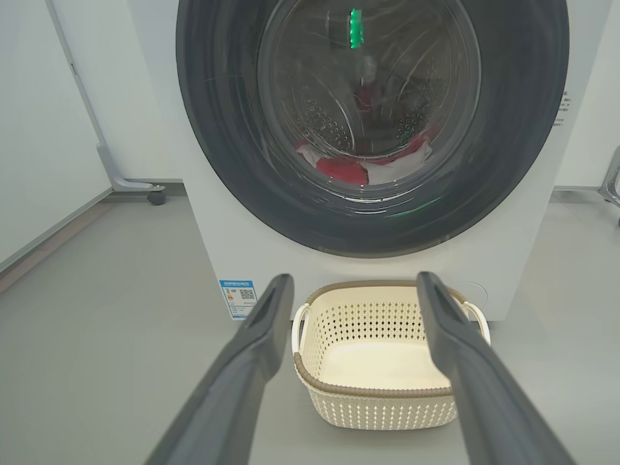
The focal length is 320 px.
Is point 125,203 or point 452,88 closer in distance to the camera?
point 452,88

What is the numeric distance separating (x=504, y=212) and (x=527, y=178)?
0.061 meters

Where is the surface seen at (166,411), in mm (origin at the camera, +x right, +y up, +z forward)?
(-225, -284, 515)

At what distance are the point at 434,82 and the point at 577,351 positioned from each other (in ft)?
1.825

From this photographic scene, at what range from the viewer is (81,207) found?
40.15 inches

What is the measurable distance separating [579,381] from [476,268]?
26.4 centimetres

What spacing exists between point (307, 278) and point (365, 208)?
0.185m

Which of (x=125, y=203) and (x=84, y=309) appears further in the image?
(x=125, y=203)

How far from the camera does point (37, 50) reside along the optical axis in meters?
0.854

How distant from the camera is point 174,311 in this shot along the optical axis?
2.295 feet

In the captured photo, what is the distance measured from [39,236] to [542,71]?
1148 mm

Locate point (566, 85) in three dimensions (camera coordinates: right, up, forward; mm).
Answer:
(325, 189, 365)

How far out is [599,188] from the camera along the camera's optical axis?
3.138ft

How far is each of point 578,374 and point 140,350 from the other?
0.795m

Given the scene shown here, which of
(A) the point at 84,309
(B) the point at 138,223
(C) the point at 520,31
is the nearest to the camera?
(C) the point at 520,31

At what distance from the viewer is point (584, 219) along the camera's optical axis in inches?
36.09

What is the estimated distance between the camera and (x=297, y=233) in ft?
1.725

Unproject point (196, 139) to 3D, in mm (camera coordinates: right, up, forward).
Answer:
(-167, 139, 501)

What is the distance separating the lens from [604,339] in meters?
0.541

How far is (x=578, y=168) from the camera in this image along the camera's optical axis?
0.939 meters

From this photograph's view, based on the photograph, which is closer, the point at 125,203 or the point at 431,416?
the point at 431,416

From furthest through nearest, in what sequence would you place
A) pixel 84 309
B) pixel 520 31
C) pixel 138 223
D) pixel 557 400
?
pixel 138 223 → pixel 84 309 → pixel 557 400 → pixel 520 31

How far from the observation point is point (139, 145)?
3.451ft
